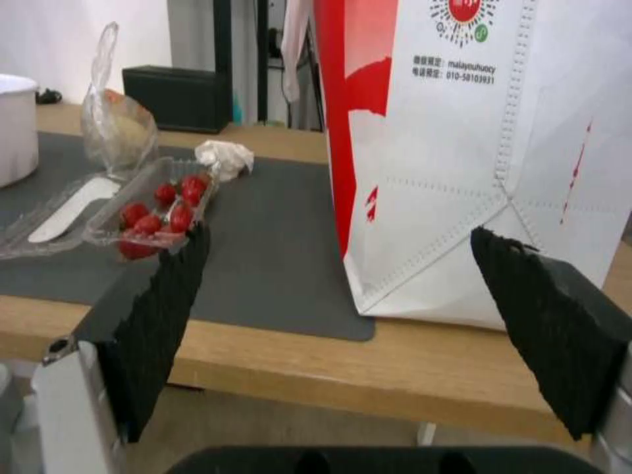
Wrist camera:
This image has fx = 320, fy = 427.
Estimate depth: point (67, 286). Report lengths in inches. Approximately 11.3in.
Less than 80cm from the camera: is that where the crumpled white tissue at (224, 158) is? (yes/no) Yes.
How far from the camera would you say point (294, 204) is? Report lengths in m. Point (294, 204) sits about 0.472m away.
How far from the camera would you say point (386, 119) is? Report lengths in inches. About 9.8in.
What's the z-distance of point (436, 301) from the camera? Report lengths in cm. Estimated at 26.8cm.
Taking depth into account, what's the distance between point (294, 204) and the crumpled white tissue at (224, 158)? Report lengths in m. approx 0.131m
